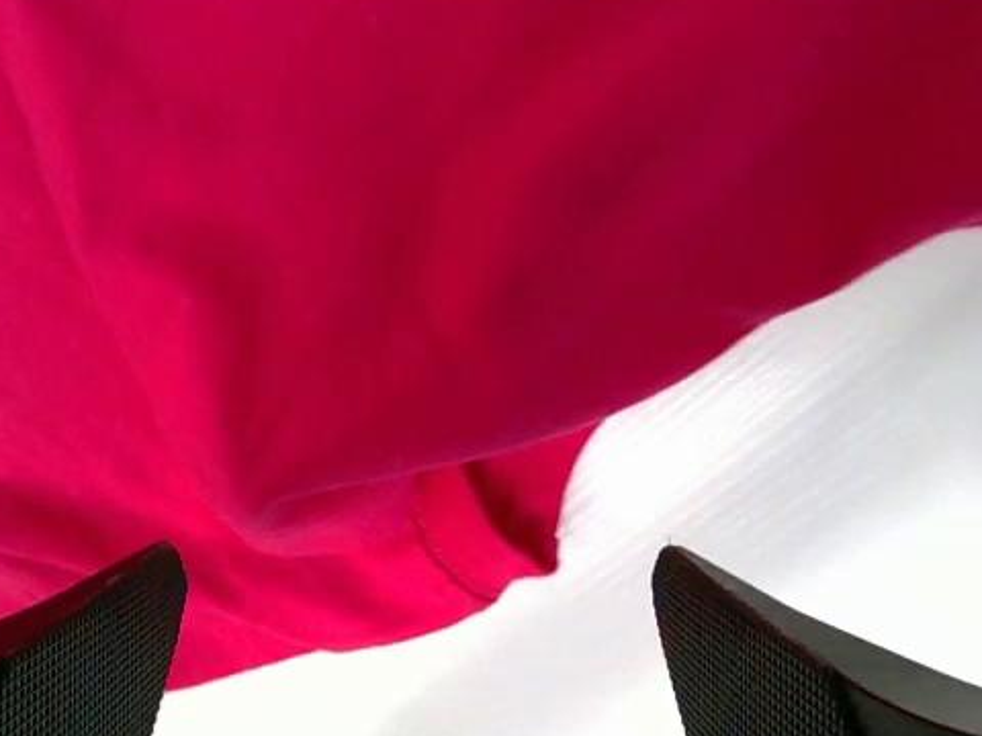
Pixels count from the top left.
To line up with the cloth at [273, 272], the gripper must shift left.
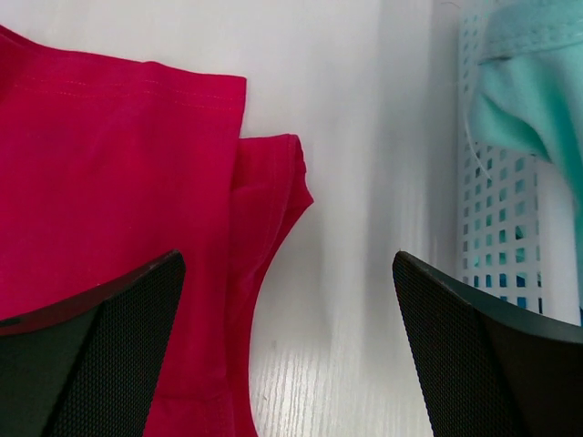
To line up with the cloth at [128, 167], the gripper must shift left.
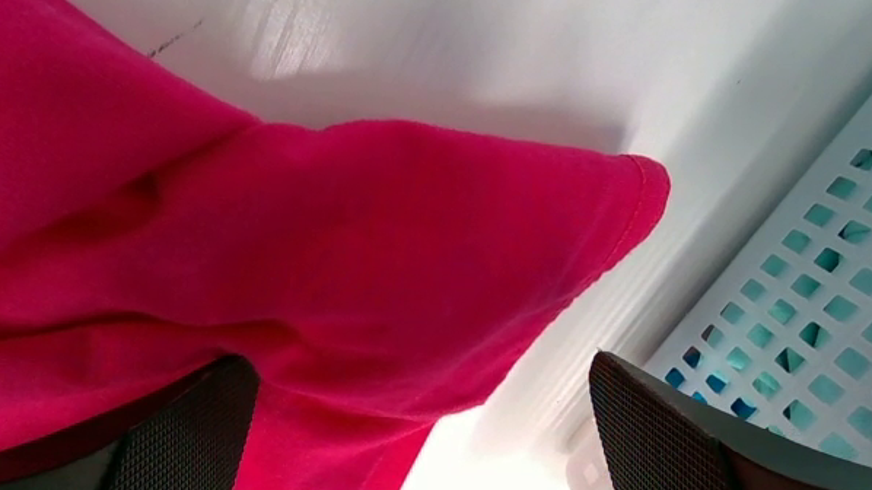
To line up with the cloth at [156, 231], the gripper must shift left.
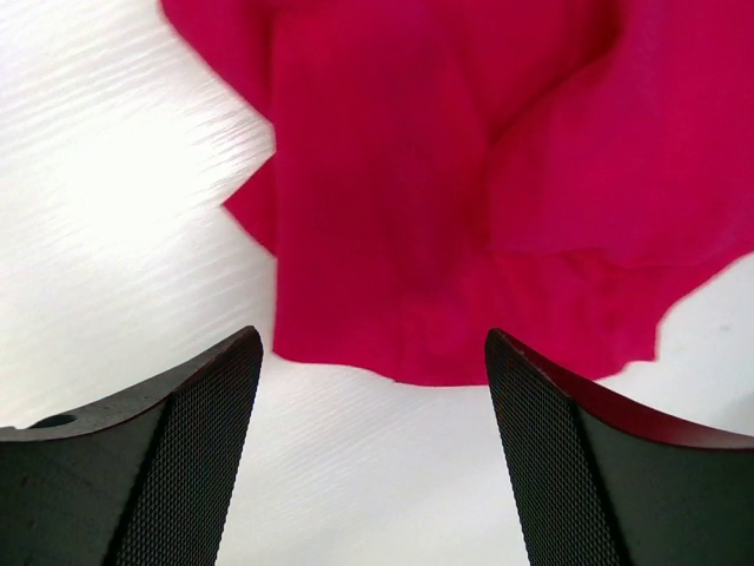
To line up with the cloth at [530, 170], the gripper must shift right.
